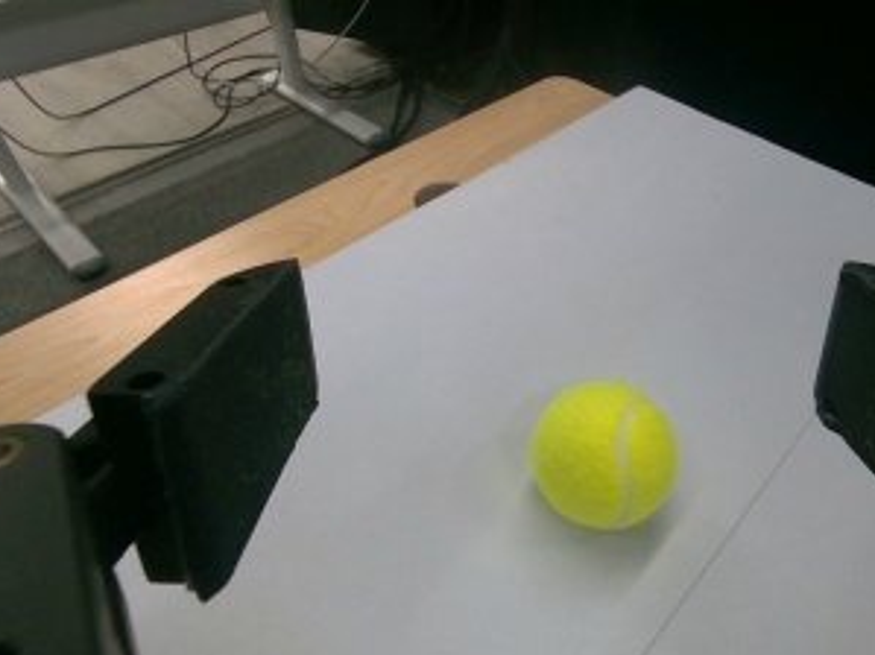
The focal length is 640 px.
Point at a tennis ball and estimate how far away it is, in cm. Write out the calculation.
Pixel: (601, 445)
Opposite edges: (604, 381), (604, 527)
Apparent size = 527 - 381 = 146 px
Real size: about 6.3 cm
Depth = focal length * real size / apparent size = 640 * 6.3 / 146 = 27.6 cm
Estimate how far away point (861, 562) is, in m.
0.30
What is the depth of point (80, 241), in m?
1.36
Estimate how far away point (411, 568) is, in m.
0.28
